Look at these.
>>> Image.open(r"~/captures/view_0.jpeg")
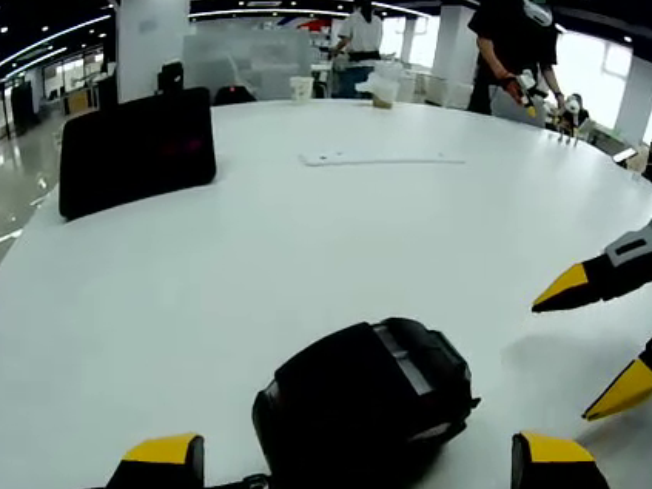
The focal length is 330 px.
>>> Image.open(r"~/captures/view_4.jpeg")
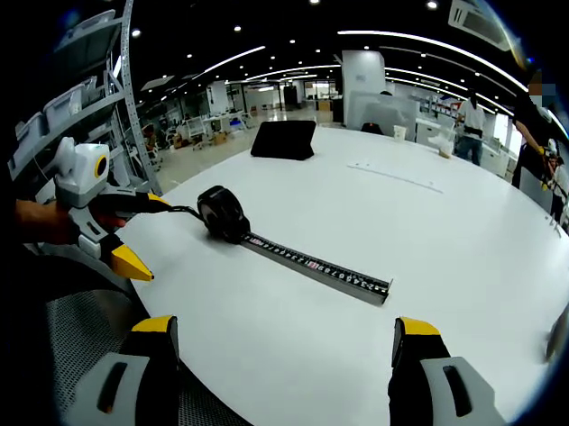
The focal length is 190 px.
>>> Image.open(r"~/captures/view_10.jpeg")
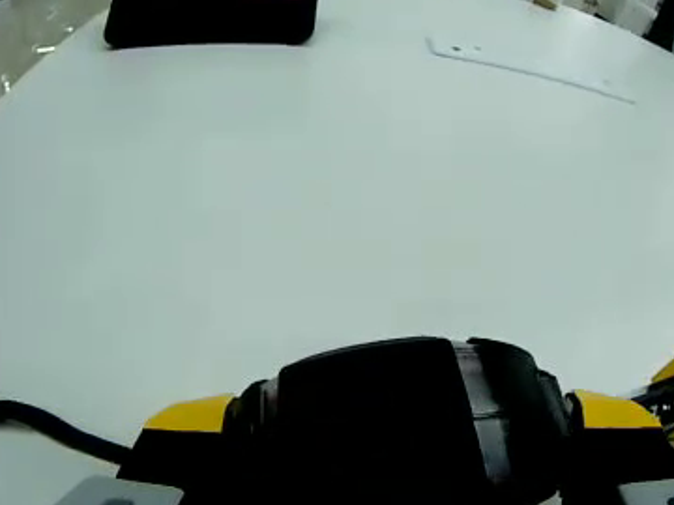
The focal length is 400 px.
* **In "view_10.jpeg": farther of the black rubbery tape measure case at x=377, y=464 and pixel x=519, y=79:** Pixel x=519, y=79.
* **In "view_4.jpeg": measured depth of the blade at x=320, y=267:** 0.238 m.
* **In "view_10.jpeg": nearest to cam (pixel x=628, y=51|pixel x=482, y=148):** Pixel x=482, y=148.
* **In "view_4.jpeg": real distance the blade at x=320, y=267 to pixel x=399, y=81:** 6.505 m.
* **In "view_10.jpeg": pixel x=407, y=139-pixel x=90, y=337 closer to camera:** Pixel x=90, y=337.
